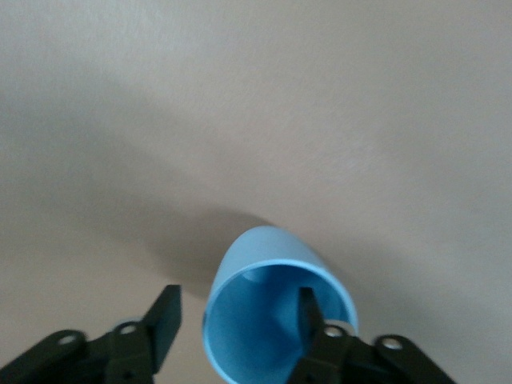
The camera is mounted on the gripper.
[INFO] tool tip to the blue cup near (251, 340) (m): 0.04
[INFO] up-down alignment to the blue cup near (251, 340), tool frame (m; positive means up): -0.03
